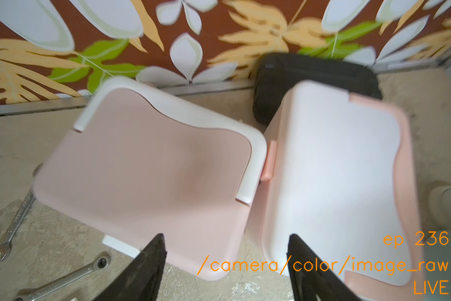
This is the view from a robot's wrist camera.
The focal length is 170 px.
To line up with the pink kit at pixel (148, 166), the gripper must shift left.
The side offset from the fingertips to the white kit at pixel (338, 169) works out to 0.122 m right.
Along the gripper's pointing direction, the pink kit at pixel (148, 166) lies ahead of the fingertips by 0.082 m.
